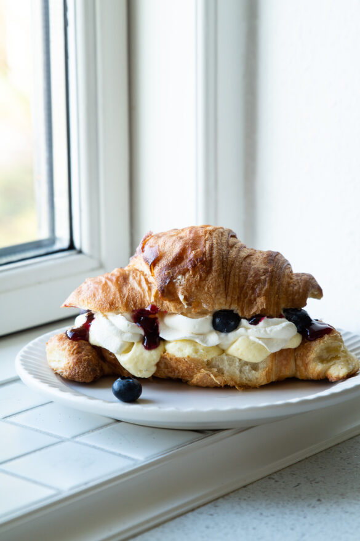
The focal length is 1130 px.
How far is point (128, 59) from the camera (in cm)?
75.1
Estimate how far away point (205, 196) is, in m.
0.722
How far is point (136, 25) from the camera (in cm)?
73.9
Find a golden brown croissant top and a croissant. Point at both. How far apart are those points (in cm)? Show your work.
Golden brown croissant top: pixel (198, 277), depth ≈ 55.7 cm
Croissant: pixel (199, 316), depth ≈ 56.2 cm
Offset across the image ≈ 2.0 cm
Depth offset = 56.2 - 55.7 = 0.5 cm
Straight-line distance = √(offset across the image² + depth offset²) = √(2.0² + 0.5²) = 2.1 cm
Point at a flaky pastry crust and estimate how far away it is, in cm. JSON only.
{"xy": [214, 368], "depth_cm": 56.4}
